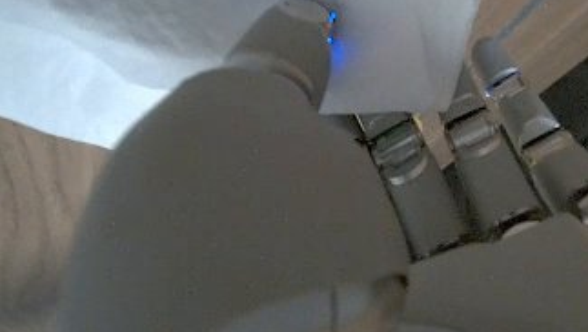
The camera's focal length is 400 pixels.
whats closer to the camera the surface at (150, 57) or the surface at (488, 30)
the surface at (150, 57)
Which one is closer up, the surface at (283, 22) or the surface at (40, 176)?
the surface at (283, 22)
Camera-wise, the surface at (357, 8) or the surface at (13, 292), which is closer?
the surface at (357, 8)
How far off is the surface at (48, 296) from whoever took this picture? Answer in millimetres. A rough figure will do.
about 342 mm
